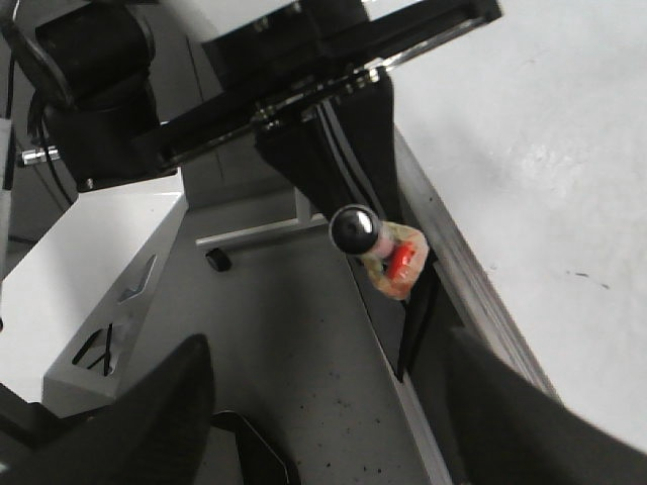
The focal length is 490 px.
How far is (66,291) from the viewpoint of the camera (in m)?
0.460

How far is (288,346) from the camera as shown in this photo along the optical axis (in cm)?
119.9

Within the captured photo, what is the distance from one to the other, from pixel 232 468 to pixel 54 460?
2.702 feet

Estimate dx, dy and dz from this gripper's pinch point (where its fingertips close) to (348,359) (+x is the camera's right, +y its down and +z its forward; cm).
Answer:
(4.7, 26.4, 103.2)

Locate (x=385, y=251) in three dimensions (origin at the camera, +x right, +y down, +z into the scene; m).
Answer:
(0.022, 0.007, 0.185)

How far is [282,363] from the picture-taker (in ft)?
3.861

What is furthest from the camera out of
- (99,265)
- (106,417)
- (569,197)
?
(99,265)

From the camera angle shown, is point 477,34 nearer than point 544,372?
No

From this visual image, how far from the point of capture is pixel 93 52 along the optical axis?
0.357m

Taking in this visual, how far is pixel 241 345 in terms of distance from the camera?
47.80 inches

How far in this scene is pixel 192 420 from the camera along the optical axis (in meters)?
0.096

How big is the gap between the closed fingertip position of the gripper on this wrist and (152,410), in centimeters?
4.8

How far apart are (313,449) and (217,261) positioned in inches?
20.80

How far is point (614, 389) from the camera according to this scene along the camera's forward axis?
0.728 ft

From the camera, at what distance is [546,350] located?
248 millimetres

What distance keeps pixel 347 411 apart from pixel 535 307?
35.97 inches

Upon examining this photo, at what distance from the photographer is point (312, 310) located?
122.9 cm

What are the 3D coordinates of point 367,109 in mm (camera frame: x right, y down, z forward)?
(16, -48, 192)

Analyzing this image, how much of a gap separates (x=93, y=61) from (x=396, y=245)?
0.289m

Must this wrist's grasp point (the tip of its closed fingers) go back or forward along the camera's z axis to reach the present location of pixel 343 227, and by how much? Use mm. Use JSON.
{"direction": "forward", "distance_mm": 48}

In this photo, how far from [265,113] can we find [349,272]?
1.068 m

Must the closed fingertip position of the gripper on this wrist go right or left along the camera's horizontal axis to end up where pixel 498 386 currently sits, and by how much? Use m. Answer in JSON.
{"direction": "right", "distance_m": 0.028}

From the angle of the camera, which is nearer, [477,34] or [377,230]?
[377,230]

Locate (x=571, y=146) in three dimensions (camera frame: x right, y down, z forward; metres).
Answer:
(0.129, -0.045, 0.264)

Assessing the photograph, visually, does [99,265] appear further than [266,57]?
Yes

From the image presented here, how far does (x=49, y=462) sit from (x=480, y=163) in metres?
0.281

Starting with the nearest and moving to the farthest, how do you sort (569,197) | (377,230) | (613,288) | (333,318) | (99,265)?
1. (377,230)
2. (613,288)
3. (569,197)
4. (99,265)
5. (333,318)
